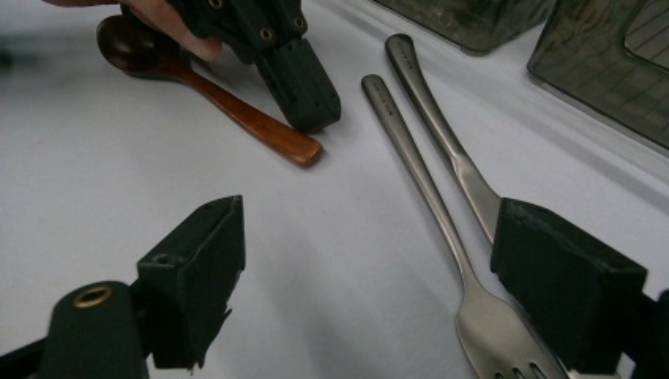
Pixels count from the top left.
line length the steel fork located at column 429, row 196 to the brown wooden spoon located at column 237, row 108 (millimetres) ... 112
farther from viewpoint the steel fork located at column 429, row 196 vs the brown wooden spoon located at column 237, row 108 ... brown wooden spoon
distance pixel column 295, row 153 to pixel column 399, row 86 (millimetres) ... 76
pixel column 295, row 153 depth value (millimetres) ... 161
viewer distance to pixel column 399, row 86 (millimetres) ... 192
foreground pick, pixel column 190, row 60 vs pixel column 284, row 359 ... pixel column 284, row 359
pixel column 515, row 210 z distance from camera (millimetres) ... 88
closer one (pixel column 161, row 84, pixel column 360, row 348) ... pixel column 360, row 348
